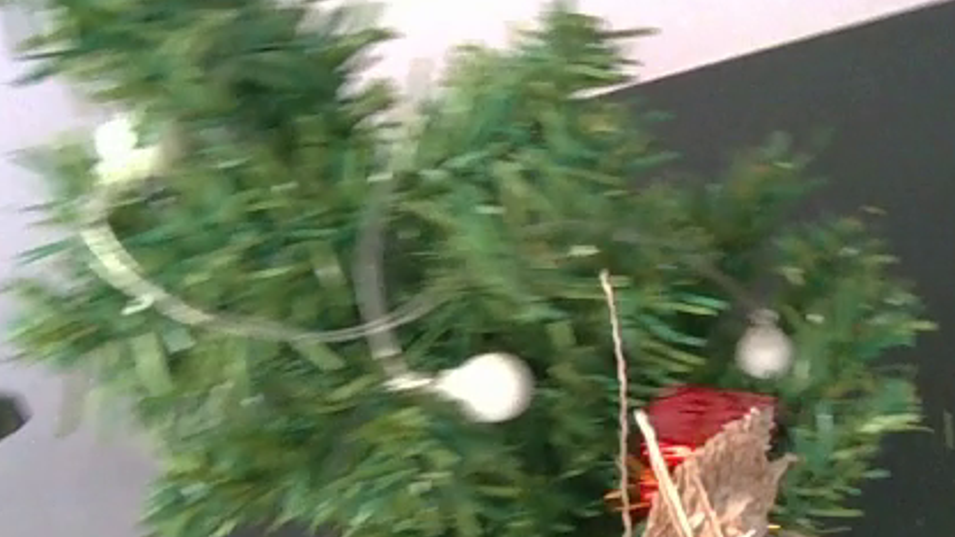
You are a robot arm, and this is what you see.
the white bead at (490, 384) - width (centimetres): 1.5
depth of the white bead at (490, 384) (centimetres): 20.0
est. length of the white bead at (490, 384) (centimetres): 2.1
